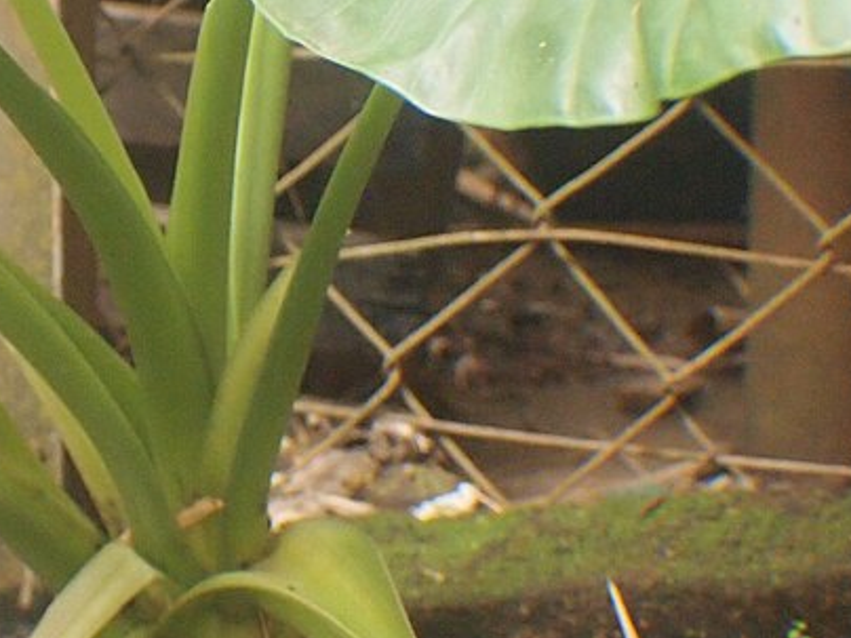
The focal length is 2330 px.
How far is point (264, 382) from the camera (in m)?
0.987
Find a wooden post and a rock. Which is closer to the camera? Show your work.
Wooden post: at (820, 308), depth: about 144.5 cm
Rock: at (681, 607), depth: about 121.7 cm
Compare the depths: 121.7 < 144.5
Closer to the camera: rock
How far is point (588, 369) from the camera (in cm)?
169.4
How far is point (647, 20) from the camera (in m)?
0.698
